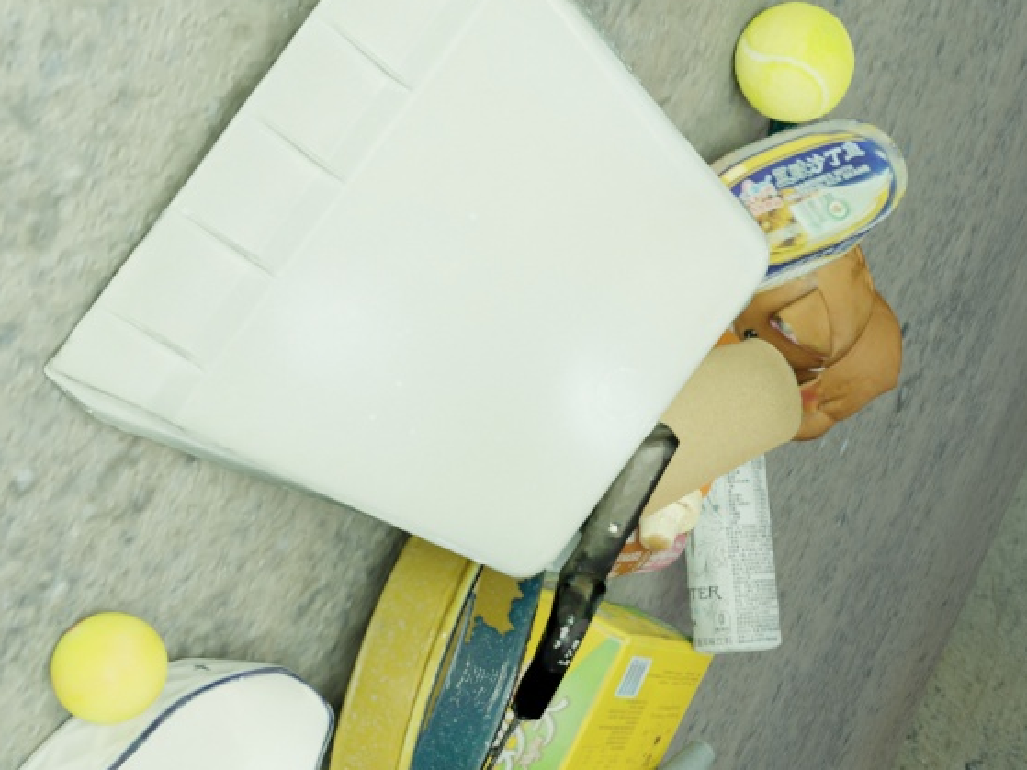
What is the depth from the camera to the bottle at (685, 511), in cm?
96.6
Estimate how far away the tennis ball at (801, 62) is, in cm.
92.8
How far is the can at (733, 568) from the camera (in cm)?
110.8
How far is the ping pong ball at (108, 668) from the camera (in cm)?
60.8
